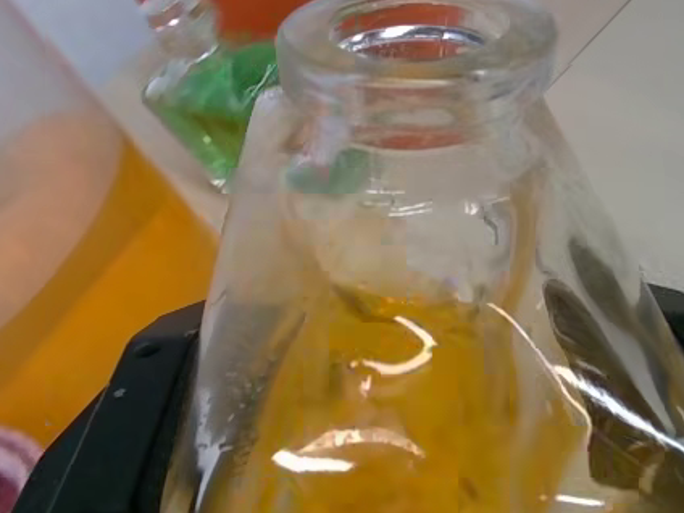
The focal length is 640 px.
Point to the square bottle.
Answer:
[452, 391]

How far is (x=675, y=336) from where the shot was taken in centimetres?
7.0

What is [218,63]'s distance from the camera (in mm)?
303

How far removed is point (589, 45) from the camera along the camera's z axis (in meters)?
0.33

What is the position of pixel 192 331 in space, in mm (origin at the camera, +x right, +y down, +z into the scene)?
(-17, 9, 74)

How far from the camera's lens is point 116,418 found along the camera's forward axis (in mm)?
64

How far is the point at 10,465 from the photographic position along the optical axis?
273 mm

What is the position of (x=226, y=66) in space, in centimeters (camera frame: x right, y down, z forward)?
(-5.6, -9.1, 30.3)

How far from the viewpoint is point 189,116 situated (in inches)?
12.04

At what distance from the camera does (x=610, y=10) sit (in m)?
0.34

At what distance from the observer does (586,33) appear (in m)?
0.34
